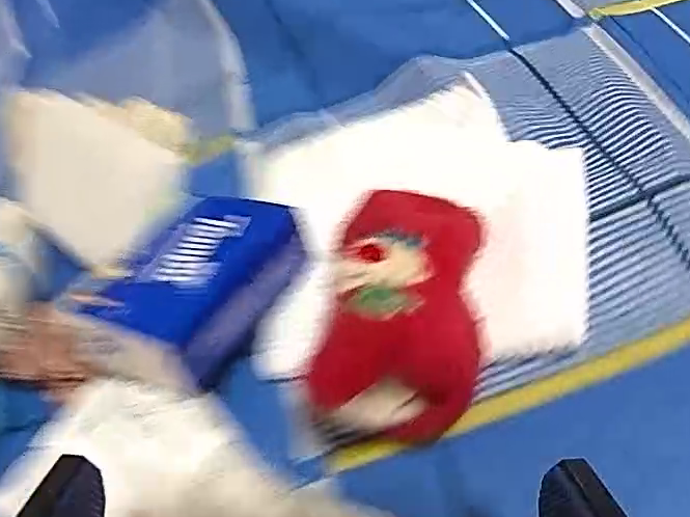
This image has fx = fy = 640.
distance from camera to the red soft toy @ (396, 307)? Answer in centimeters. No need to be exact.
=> 15 centimeters
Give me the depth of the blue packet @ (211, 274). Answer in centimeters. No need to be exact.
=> 19 centimeters
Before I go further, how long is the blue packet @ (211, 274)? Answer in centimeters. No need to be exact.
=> 8 centimeters
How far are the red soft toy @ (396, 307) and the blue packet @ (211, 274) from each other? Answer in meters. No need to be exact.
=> 0.07 meters
